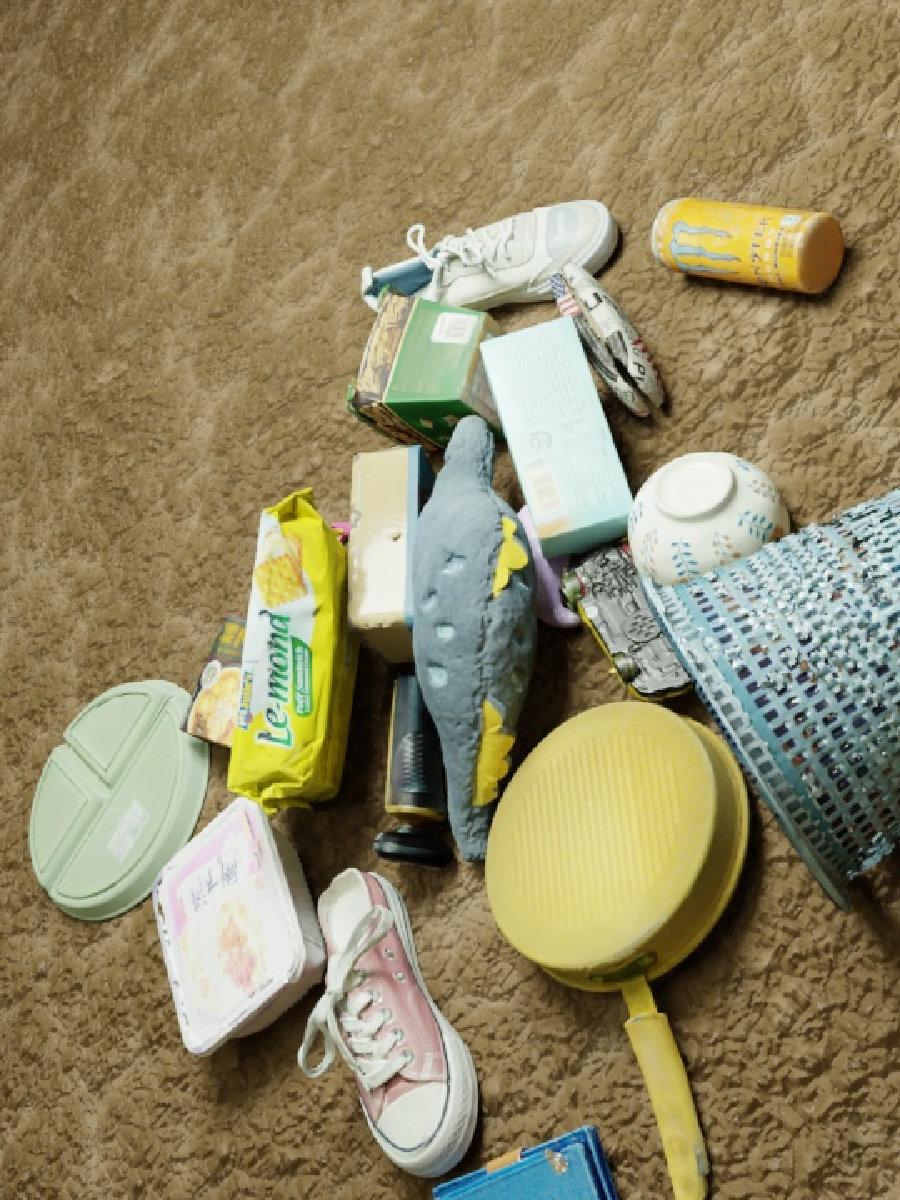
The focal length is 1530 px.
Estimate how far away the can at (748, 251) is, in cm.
115.8
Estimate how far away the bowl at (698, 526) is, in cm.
106.4
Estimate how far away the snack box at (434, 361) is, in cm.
127.3
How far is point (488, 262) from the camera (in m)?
1.278
